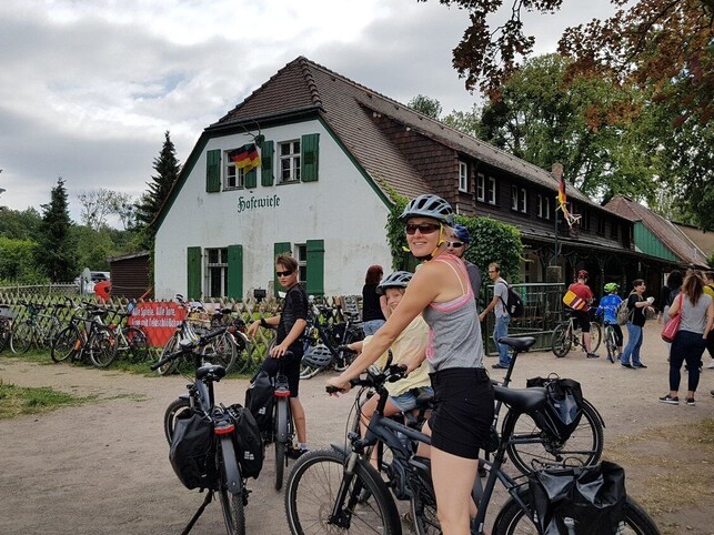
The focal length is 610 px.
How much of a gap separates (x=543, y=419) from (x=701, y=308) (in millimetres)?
5368

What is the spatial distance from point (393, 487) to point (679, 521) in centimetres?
235

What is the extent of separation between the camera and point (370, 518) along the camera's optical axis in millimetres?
3272

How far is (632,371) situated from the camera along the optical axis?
11.9 meters

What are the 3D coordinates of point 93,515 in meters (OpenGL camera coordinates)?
(-1.92, -1.81, -4.43)

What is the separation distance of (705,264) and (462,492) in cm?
5611

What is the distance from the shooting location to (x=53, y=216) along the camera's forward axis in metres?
42.8

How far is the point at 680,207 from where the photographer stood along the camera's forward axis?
27640 mm

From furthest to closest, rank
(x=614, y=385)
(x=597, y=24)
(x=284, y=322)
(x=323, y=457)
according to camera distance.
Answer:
1. (x=614, y=385)
2. (x=597, y=24)
3. (x=284, y=322)
4. (x=323, y=457)

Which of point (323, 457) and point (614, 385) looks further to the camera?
point (614, 385)

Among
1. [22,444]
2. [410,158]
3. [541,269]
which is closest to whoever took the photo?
[22,444]

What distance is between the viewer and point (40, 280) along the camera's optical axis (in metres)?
37.5

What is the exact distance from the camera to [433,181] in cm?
2045

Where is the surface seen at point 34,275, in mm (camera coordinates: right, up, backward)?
(-20122, -520, -37649)

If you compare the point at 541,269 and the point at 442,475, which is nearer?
the point at 442,475

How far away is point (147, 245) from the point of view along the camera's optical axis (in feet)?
145

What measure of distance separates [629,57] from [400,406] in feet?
22.3

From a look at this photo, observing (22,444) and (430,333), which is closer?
(430,333)

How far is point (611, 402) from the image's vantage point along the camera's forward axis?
8.77 meters

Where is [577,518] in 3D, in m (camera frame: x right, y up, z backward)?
(0.90, -1.03, -2.56)

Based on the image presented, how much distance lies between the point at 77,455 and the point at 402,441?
4221mm

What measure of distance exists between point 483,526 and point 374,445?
2.49 ft

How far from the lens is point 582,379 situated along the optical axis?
10901 millimetres
